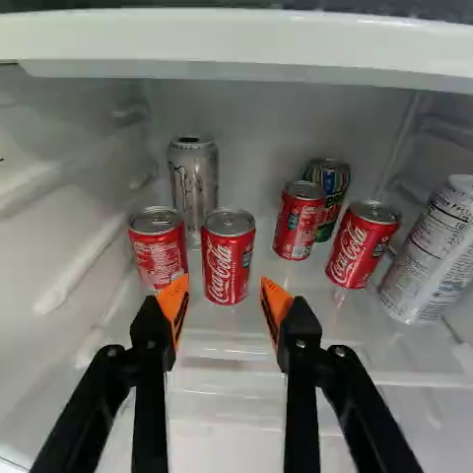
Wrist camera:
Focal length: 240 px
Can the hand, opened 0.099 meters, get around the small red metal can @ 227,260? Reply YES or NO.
YES

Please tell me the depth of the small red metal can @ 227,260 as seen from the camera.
23.6 centimeters

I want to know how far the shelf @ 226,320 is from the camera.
26.8 centimeters

